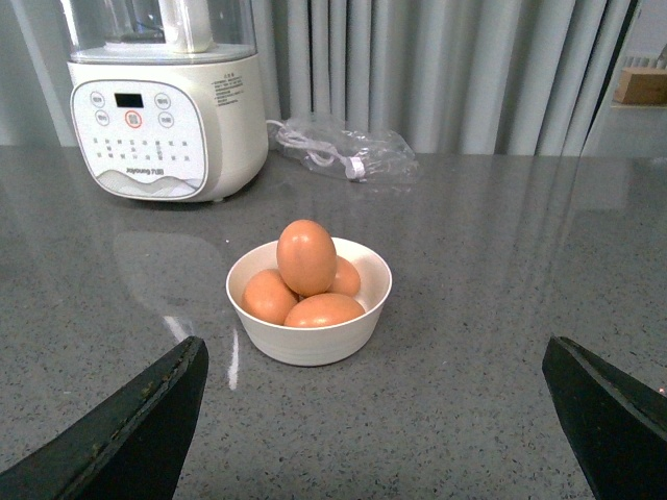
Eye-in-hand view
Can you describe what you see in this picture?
A bowl of brown eggs sits on a dark speckled counter between my two dark gripper fingers, with a white kitchen appliance and a clear plastic bag behind it.
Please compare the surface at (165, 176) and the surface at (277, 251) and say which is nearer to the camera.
The surface at (277, 251) is in front.
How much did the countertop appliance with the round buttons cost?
Can't tell from the photo.
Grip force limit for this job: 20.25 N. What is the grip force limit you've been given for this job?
The grip force limit is 20.25 N.
